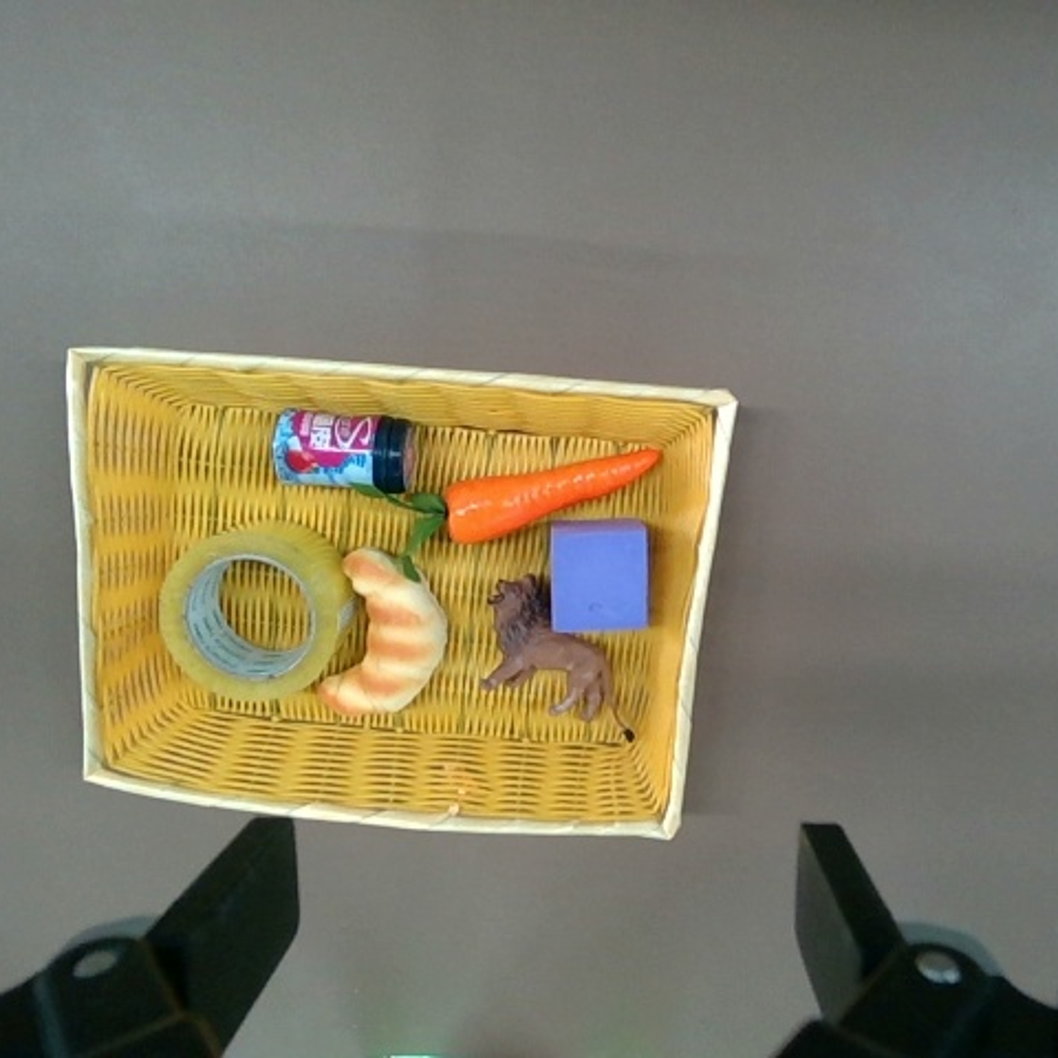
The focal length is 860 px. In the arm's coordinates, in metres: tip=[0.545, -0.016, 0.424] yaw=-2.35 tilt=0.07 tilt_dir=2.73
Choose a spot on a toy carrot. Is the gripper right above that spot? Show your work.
Toy carrot: at (481, 508)
Spot straight below the gripper: (572, 509)
Offset right in the picture ≈ -0.057 m
Offset up in the picture ≈ 0.007 m
Picture right, in the arm's axes = (cos(yaw), sin(yaw)) = (cos(-2.35), sin(-2.35)) = (-0.703, -0.711)
Picture up, in the arm's axes = (-sin(yaw), cos(yaw)) = (0.711, -0.703)
Move = offset right × picture right + offset up × picture up = -0.057 × (-0.703, -0.711) + 0.007 × (0.711, -0.703) = (0.045, 0.036) m
New position = tip + move = (0.545, -0.016) + (0.045, 0.036) = (0.590, 0.020) m
Distance to move = √(0.045² + 0.036²) = 0.058 m
Lined up (within 0.02 m)? 0.058 ≥ 0.02, so no
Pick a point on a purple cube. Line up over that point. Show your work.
Purple cube: at (598, 556)
Spot straight below the gripper: (572, 509)
Offset right in the picture ≈ 0.015 m
Offset up in the picture ≈ -0.021 m
Picture right, in the arm's axes = (cos(yaw), sin(yaw)) = (cos(-2.35), sin(-2.35)) = (-0.703, -0.711)
Picture up, in the arm's axes = (-sin(yaw), cos(yaw)) = (0.711, -0.703)
Move = offset right × picture right + offset up × picture up = 0.015 × (-0.703, -0.711) + (-0.021) × (0.711, -0.703) = (-0.025, 0.004) m
New position = tip + move = (0.545, -0.016) + (-0.025, 0.004) = (0.520, -0.012) m
Distance to move = √((-0.025)² + 0.004²) = 0.025 m
Lined up before the move (within 0.02 m)? 0.025 ≥ 0.02, so no
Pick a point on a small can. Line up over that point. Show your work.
Small can: at (320, 446)
Spot straight below the gripper: (572, 509)
Offset right in the picture ≈ -0.151 m
Offset up in the picture ≈ 0.049 m
Picture right, in the arm's axes = (cos(yaw), sin(yaw)) = (cos(-2.35), sin(-2.35)) = (-0.703, -0.711)
Picture up, in the arm's axes = (-sin(yaw), cos(yaw)) = (0.711, -0.703)
Move = offset right × picture right + offset up × picture up = -0.151 × (-0.703, -0.711) + 0.049 × (0.711, -0.703) = (0.141, 0.073) m
New position = tip + move = (0.545, -0.016) + (0.141, 0.073) = (0.686, 0.057) m
Distance to move = √(0.141² + 0.073²) = 0.159 m
Lined up before the move (within 0.02 m)? 0.159 ≥ 0.02, so no
